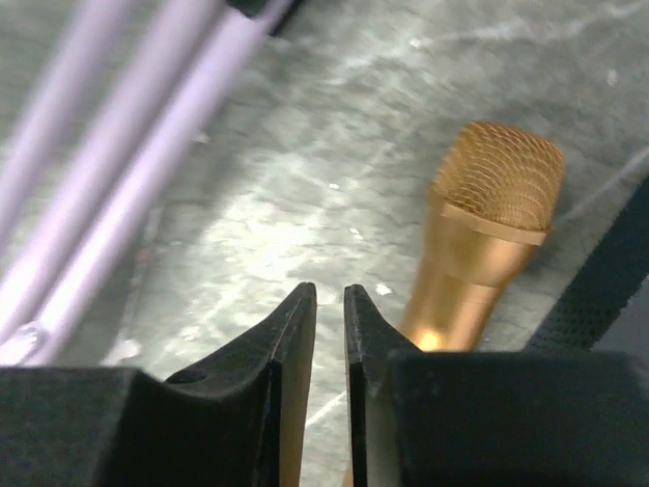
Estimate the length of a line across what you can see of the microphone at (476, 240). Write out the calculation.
Physical span ≈ 4.0 cm
Opposite edges: (425, 229), (533, 252)
Span in the image = √((533 − 425)² + (252 − 229)²) = 110 px
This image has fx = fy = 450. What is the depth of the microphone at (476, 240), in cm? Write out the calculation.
Depth = focal length × physical span ÷ span in the image = 450 × 4.0 ÷ 110 = 16.4 cm
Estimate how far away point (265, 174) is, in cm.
21.0
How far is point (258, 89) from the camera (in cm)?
19.9
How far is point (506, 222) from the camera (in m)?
0.153
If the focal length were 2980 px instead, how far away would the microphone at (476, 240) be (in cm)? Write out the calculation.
Depth = focal length × physical span ÷ span in the image = 2980 × 4.0 ÷ 110 = 108.4 cm
